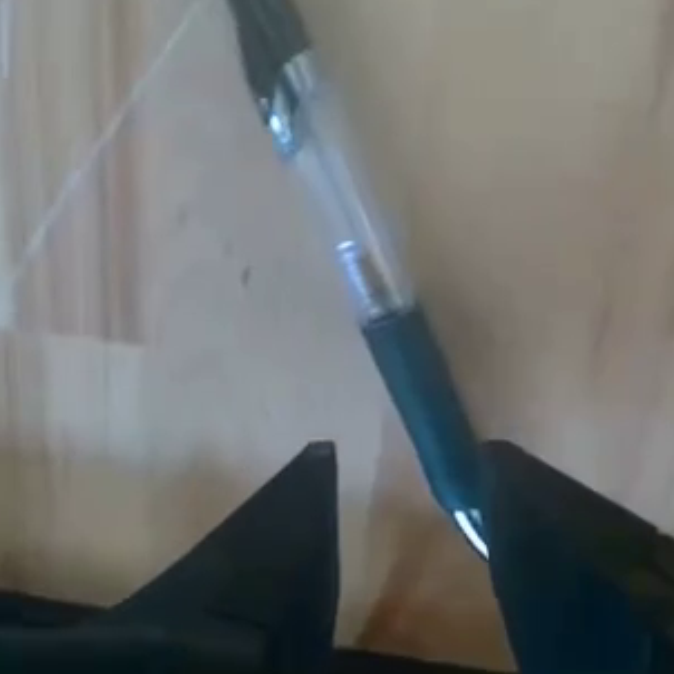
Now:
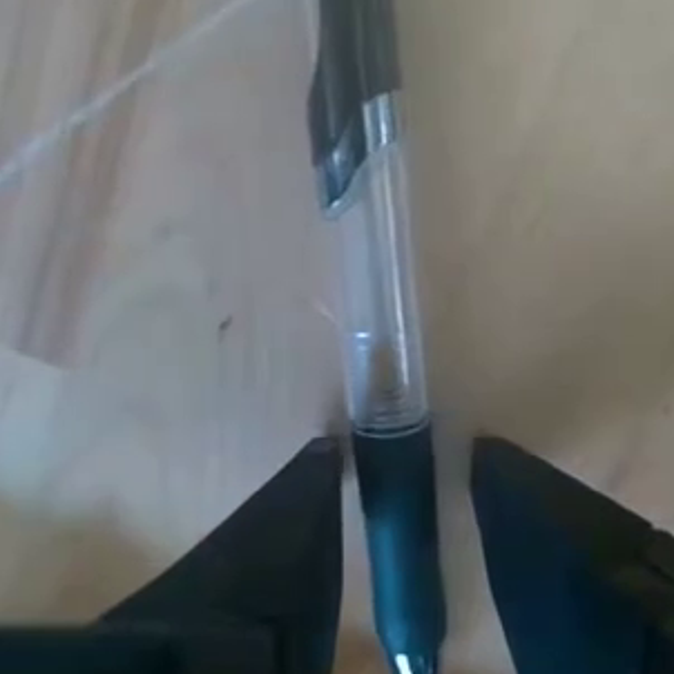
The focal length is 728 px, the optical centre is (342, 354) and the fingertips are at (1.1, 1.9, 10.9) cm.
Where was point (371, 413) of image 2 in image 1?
[369, 308]
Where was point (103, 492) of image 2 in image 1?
[195, 439]
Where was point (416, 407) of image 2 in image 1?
[404, 295]
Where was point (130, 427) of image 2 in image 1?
[204, 377]
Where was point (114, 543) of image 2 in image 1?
[213, 477]
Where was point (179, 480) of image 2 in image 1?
[253, 416]
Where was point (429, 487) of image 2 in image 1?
[441, 367]
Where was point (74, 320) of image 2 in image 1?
[138, 304]
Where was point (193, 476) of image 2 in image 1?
[258, 409]
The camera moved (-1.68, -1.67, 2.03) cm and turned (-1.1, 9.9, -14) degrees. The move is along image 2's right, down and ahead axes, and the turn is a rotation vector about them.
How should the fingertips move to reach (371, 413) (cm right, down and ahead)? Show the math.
Same point in image 1: (369, 308)
Lens distortion: small
Without the rotation = (369, 308) rotated by (1.1, -9.9, 14) degrees = (256, 286)
Disparity in y = 286 - 413 = -127 px
Pixels from centre = 286 - 354 = -68 px
Depth = (focal length * move down - pixels from centre * move ahead) / disparity = (728 * (-1.67) - (-68) * 2.03) / (-127) = (-1215.76 - (-138.04)) / (-127) = -1077.72 / (-127) = 8.5 cm
Right of the camera = (x - centre x) * depth / focal length = (371 - 342) * 8.5 / 728 = 0.3 cm
Down from the camera = (y - centre y) * depth / focal length = (413 - 354) * 8.5 / 728 = 0.7 cm
Offset = (right, down, depth) - fingertips = (0.3, 0.7, 8.5) - (1.1, 1.9, 10.9) = (-0.8, -1.2, -2.4) cm
Between the fingers? no
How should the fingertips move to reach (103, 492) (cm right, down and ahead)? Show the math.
Same point in image 1: (195, 439)
Lens distortion: small
Without the rotation = (195, 439) rotated by (1.1, -9.9, 14) degrees = (44, 373)
Disparity in y = 373 - 492 = -119 px
Pixels from centre = 373 - 354 = 19 px
Depth = (focal length * move down - pixels from centre * move ahead) / disparity = (728 * (-1.67) - 19 * 2.03) / (-119) = (-1215.76 - 38.57) / (-119) = -1254.33 / (-119) = 10.5 cm
Right of the camera = (x - centre x) * depth / focal length = (103 - 342) * 10.5 / 728 = -3.4 cm
Down from the camera = (y - centre y) * depth / focal length = (492 - 354) * 10.5 / 728 = 2.0 cm
Offset = (right, down, depth) - fingertips = (-3.4, 2.0, 10.5) - (1.1, 1.9, 10.9) = (-4.5, 0.1, -0.4) cm
Between the fingers? maybe
